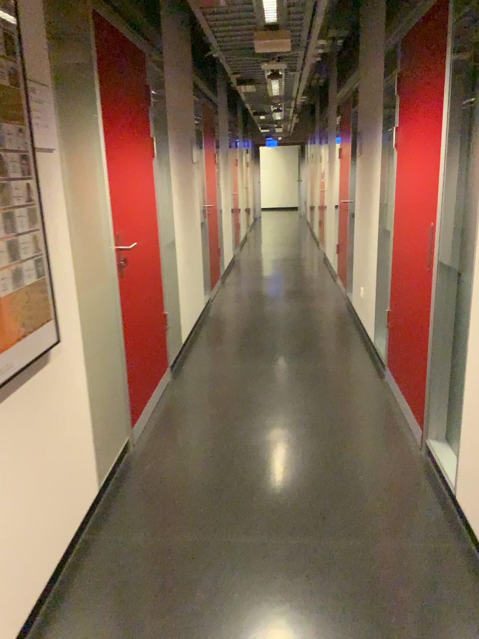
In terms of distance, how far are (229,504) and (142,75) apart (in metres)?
2.31

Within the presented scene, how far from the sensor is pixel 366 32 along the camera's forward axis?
4.07 meters

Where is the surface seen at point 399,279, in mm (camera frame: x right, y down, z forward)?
(965, -197, 3193)

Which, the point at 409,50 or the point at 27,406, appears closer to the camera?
the point at 27,406

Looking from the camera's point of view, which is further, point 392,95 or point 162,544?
point 392,95

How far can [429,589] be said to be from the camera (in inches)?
71.7

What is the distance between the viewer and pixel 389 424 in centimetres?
298

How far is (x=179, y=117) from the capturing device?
163 inches

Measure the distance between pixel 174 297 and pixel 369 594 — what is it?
2611 millimetres

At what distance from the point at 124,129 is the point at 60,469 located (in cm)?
176

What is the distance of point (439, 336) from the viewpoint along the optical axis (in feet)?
8.00

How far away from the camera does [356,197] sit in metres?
4.77

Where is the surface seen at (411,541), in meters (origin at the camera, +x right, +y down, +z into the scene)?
(0.66, 0.88, 2.04)

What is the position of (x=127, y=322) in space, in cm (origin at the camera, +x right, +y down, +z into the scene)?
(-59, 5, 280)

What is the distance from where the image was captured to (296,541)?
207 cm

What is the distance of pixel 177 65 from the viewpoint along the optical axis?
4.08 meters

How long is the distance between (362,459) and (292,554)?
0.78 m

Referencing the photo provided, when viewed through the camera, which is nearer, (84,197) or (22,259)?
(22,259)

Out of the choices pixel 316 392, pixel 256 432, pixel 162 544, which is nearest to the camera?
pixel 162 544

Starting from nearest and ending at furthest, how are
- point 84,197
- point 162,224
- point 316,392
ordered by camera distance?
point 84,197, point 316,392, point 162,224

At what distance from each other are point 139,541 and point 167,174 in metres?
2.62

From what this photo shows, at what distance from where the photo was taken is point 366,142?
429 centimetres

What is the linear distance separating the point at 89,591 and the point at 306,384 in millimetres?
2045
